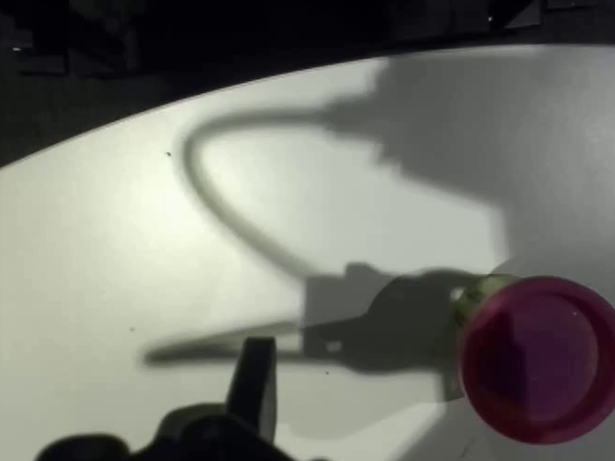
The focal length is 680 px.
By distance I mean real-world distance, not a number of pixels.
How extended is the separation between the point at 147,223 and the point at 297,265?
0.191 ft

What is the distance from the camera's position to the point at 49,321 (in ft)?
0.864

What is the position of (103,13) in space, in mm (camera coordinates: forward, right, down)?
(997, -287, -306)

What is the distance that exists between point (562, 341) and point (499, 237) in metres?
0.060

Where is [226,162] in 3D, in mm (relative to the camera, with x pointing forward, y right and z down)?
(256, -30, -25)

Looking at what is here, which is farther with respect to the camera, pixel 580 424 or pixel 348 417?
pixel 348 417

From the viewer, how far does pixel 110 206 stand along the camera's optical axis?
25.9 cm

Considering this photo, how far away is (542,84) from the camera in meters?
0.248

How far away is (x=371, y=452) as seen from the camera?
26.1 centimetres

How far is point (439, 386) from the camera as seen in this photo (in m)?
0.258

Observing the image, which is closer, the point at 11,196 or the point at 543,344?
the point at 543,344

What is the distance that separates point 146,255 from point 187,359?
4.2cm

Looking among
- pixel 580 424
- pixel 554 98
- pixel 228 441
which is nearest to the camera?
pixel 228 441

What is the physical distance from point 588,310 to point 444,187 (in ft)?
0.244

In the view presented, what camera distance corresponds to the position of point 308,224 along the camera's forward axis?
0.256 metres

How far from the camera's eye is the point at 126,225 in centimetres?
25.9

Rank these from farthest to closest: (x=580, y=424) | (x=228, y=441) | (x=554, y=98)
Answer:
1. (x=554, y=98)
2. (x=580, y=424)
3. (x=228, y=441)

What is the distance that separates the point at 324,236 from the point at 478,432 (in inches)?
3.80

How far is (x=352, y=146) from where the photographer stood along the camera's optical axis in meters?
0.253

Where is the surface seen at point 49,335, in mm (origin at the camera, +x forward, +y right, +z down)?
(264, -98, 41)

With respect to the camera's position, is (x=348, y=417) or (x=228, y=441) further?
(x=348, y=417)

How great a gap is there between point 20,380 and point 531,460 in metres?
0.200

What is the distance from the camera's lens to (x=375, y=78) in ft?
0.823
